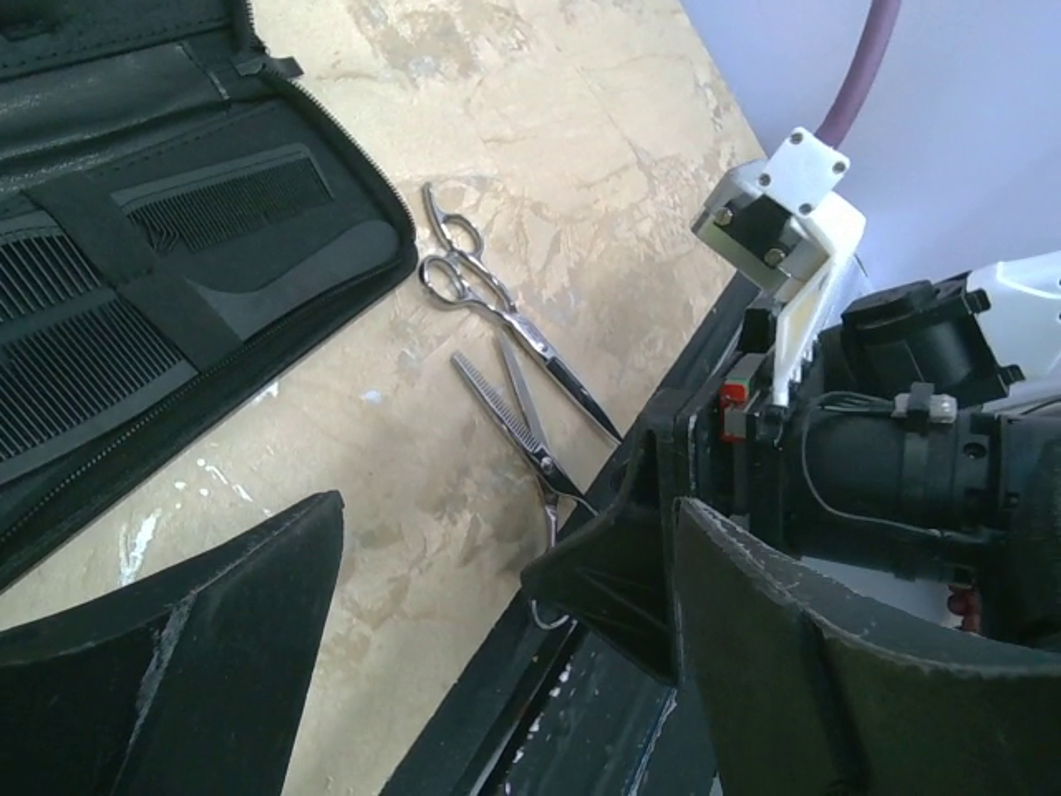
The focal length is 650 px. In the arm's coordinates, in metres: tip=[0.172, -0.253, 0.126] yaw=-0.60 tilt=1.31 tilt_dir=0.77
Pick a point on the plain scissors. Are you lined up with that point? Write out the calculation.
Plain scissors: at (498, 315)
Spot straight below the gripper: (314, 568)
Offset right in the picture: about 0.076 m
Offset up in the picture: about 0.133 m
Picture right, in the arm's axes = (cos(yaw), sin(yaw)) = (cos(-0.60), sin(-0.60)) = (0.825, -0.565)
Picture up, in the arm's axes = (-sin(yaw), cos(yaw)) = (0.565, 0.825)
Move = offset right * picture right + offset up * picture up = 0.076 * (0.825, -0.565) + 0.133 * (0.565, 0.825) = (0.138, 0.067) m
New position = tip + move = (0.172, -0.253) + (0.138, 0.067) = (0.310, -0.186) m
Length of the move = sqrt(0.138^2 + 0.067^2) = 0.153 m
Lined up (within 0.02 m)? 0.153 >= 0.02, so no
